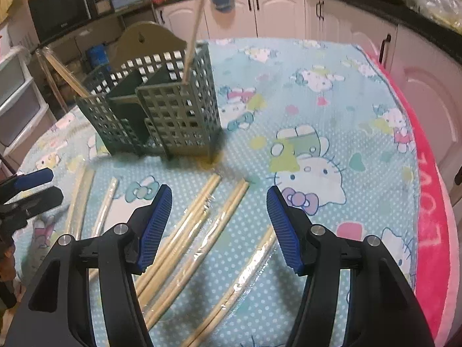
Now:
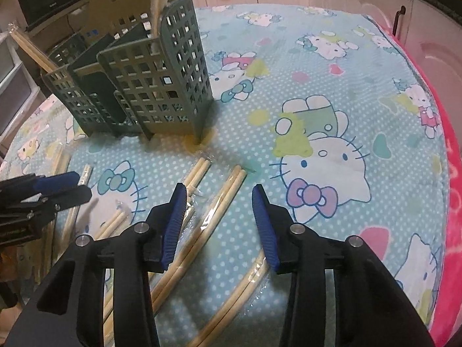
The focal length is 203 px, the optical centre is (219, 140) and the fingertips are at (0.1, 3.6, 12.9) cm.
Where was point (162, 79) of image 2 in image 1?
[187, 113]
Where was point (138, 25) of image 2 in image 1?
[163, 65]
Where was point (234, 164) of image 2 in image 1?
[240, 178]
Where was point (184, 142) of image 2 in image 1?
[199, 162]
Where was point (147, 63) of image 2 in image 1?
[176, 100]
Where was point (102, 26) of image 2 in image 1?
[130, 62]
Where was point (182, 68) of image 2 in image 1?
[202, 104]
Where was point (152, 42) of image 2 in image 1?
[183, 85]
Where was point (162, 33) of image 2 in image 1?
[191, 80]
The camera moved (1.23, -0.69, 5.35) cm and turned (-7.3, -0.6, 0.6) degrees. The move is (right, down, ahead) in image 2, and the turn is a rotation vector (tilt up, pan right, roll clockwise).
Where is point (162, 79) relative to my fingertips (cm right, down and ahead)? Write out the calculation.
Match in image 1: (187, 113)
Lens distortion: too large to triangulate
Depth ≈ 14.2 cm
Right of the camera ≈ -4.2 cm
Down from the camera ≈ -4.5 cm
Offset = (right, down, depth) - fingertips = (-4.2, -4.5, 14.2) - (0.1, 3.6, 12.9) = (-4.3, -8.1, 1.3) cm
Is that point where the fingertips would close? no
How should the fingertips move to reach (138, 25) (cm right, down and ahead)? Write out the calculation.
Match in image 1: (163, 65)
Lens distortion: too large to triangulate
Depth ≈ 16.5 cm
Right of the camera ≈ -8.0 cm
Down from the camera ≈ -11.3 cm
Offset = (right, down, depth) - fingertips = (-8.0, -11.3, 16.5) - (0.1, 3.6, 12.9) = (-8.1, -14.9, 3.6) cm
Is that point where the fingertips would close? no
